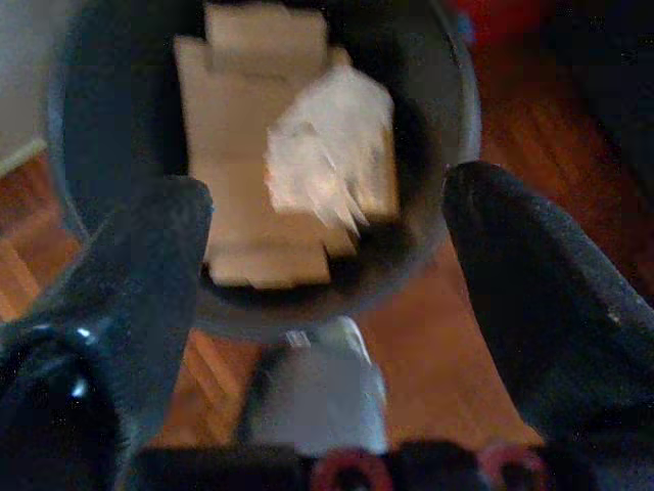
Please give distance of the spot at x=229, y=355 from the spot at x=310, y=206. (in millimeters)

They're about 293 millimetres apart.

Please give distance of the spot at x=516, y=203 from the spot at x=647, y=350. (in millimeters)

They're about 29 millimetres apart.

Please give distance of the spot at x=225, y=289 from the spot at x=112, y=105. (in millimeters)

They're about 180 millimetres apart.

distance from camera to the spot at x=112, y=105 in millimeters?

342 millimetres, roughly.

What's farther from the viewpoint: the spot at x=310, y=206 or the spot at x=516, y=203?

The spot at x=310, y=206 is further.

Which is further into the scene, the spot at x=647, y=350 or the spot at x=229, y=355?

Probably the spot at x=229, y=355.

What's the z-distance of the spot at x=225, y=289 from the camera in millimeters?

The camera is 343 millimetres from the spot at x=225, y=289.

